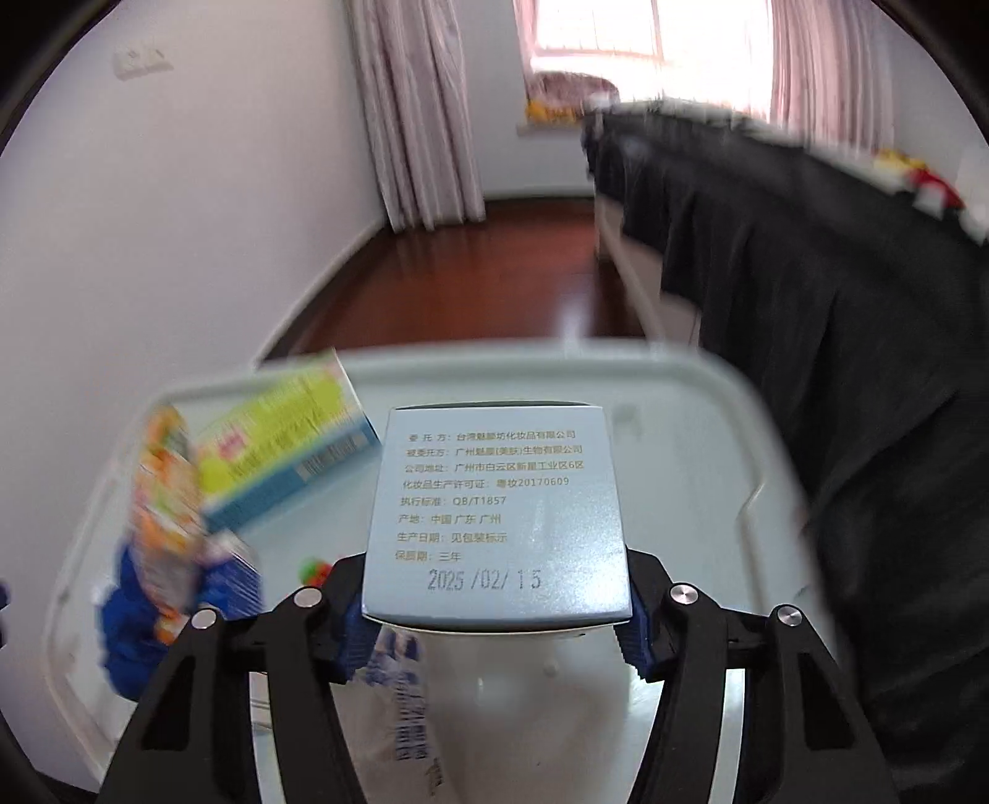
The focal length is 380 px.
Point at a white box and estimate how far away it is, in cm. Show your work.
Position in the image: (494, 513)
Opposite edges: (371, 521), (621, 514)
Apparent size = sqrt((621 - 371)^2 + (521 - 514)^2) = 250 px
True size ≈ 6.0 cm
Distance from the camera = focal length * true size / apparent size = 380 * 6.0 / 250 = 9.1 cm
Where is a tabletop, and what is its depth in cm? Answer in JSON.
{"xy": [691, 446], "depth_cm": 21.7}
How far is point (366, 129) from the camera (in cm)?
125.4
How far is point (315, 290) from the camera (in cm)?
111.3
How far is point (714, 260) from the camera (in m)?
0.285
